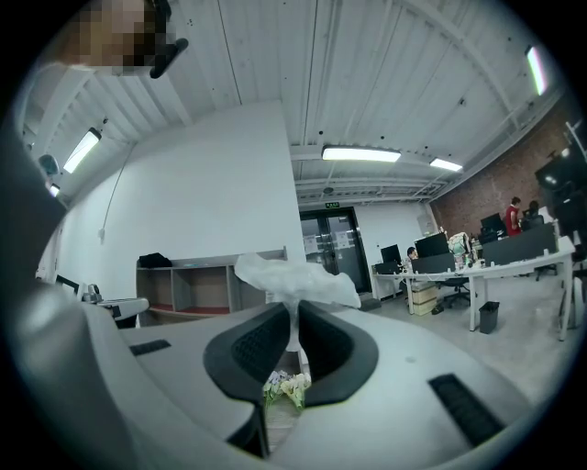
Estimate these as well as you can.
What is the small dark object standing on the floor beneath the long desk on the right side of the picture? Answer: A trash bin
Is the crumpled white paper tissue at pixel x=294, y=274 located more distant from the camera compared to the point at x=388, y=262? (yes/no) Answer: No
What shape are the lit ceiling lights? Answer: Long, thin rectangles
Which one is closer to the lens, the point at x=343, y=157 or the point at x=343, y=205, in this image? Answer: point at x=343, y=157
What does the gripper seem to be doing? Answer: Holding a crumpled white tissue
Where along the depth axis is the point at x=340, y=260, counting from the camera? In centimeters, please. Answer: 339
